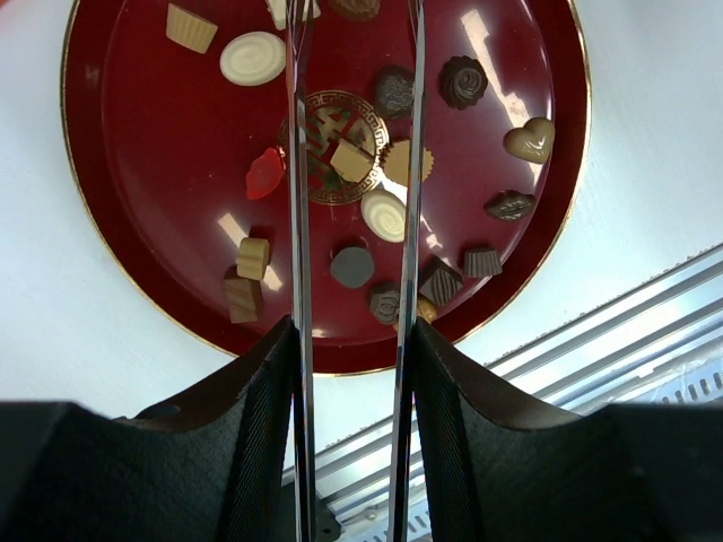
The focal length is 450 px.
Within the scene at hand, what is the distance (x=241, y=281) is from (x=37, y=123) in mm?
155

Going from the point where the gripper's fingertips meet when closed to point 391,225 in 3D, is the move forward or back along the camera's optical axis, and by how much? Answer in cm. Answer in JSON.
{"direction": "forward", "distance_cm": 13.2}

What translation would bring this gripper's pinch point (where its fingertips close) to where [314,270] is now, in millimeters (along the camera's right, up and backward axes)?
(-29, 20, -154)

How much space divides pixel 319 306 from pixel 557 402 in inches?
8.23

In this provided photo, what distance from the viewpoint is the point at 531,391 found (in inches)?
13.88

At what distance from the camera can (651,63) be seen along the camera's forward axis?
0.27 metres

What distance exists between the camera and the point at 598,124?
0.28 meters

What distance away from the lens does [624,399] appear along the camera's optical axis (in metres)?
0.36

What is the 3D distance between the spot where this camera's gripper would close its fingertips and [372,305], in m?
0.15

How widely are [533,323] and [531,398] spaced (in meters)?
0.27

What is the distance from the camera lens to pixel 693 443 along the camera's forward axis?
0.03 m

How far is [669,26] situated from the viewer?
0.863 ft

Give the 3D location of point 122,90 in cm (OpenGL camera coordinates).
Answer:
(-14.1, 10.8, -25.9)

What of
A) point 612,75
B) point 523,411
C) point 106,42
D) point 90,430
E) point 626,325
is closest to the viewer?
point 90,430

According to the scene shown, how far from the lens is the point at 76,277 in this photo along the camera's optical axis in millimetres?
303

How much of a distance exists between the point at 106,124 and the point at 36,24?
0.202ft

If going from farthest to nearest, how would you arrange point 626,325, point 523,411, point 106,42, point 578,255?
1. point 626,325
2. point 578,255
3. point 106,42
4. point 523,411

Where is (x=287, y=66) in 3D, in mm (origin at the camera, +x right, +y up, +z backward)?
(-44, 121, -257)

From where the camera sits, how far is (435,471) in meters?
0.09

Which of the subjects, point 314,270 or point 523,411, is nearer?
point 523,411

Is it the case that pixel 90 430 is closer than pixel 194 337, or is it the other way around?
pixel 90 430

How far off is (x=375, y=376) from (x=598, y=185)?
20.8 centimetres

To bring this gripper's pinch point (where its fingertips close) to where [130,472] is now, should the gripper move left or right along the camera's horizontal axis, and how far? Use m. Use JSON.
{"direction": "left", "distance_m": 0.019}

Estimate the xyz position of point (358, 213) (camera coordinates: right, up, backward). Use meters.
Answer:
(-0.003, 0.039, -0.290)

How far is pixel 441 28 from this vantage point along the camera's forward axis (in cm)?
25.4

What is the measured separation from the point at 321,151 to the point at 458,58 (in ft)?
0.32
